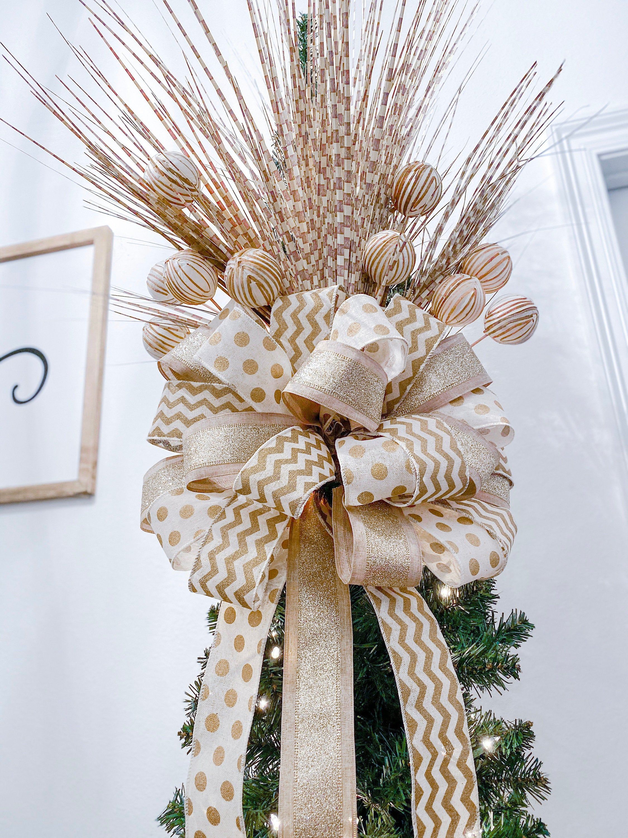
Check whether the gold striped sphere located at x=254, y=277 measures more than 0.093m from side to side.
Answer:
nope
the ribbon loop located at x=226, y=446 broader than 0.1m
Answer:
nope
